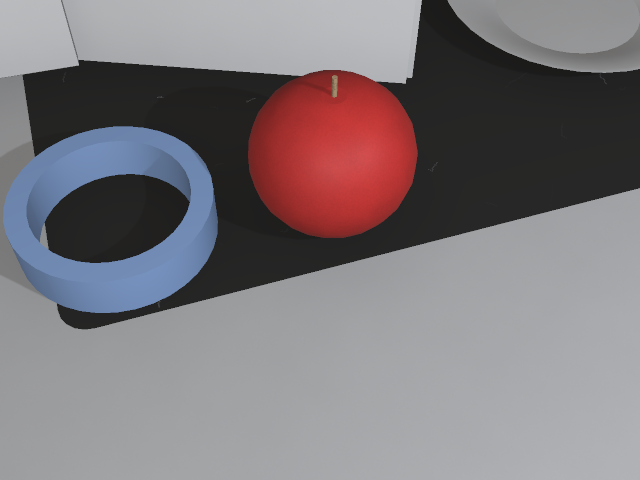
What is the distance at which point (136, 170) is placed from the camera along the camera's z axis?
42.1 centimetres

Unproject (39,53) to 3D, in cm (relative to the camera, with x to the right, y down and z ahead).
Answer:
(-15.9, -10.5, 46.0)

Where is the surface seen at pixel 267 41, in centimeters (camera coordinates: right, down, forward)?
(-2.9, -11.1, 45.6)

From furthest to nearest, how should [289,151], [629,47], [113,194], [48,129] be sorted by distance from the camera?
[629,47]
[48,129]
[113,194]
[289,151]

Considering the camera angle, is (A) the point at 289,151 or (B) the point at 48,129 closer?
(A) the point at 289,151

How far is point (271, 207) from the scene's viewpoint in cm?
37.2

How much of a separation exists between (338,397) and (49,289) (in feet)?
0.454

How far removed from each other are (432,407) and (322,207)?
3.82 inches

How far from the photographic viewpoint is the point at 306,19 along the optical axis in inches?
17.41

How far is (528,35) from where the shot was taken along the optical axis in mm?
492

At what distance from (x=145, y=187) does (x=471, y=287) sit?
6.77 inches

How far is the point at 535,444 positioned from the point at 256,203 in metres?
0.177

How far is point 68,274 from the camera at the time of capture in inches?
13.93

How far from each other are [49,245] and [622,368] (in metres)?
0.271

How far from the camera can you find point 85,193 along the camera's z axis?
1.362 ft

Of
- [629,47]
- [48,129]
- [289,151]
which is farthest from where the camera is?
[629,47]

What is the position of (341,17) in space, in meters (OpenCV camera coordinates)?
(0.012, -0.120, 0.439)

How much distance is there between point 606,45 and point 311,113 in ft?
0.759

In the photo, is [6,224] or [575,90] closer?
[6,224]

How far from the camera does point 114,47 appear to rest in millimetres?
471

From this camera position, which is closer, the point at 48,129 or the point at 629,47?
the point at 48,129

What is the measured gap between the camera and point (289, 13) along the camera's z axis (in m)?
0.440

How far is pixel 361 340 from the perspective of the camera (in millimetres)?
363
